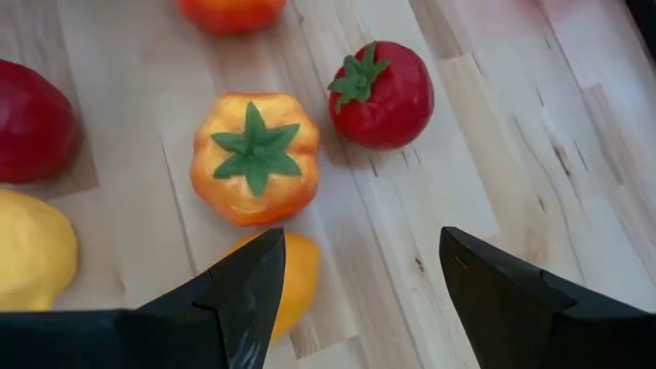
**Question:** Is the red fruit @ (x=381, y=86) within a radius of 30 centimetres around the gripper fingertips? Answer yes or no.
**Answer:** Yes.

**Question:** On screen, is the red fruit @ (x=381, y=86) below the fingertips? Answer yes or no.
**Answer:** No.

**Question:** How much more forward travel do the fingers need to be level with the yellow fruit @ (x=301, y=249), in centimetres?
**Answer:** ~7.6 centimetres.

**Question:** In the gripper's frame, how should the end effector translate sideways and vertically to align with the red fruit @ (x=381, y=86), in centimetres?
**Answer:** Right by 1.7 centimetres; up by 4.4 centimetres.

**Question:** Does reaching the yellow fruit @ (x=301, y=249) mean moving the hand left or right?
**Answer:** Left.

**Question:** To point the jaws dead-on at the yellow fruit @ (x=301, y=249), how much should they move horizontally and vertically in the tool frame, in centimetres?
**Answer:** Left by 2.9 centimetres; down by 4.6 centimetres.

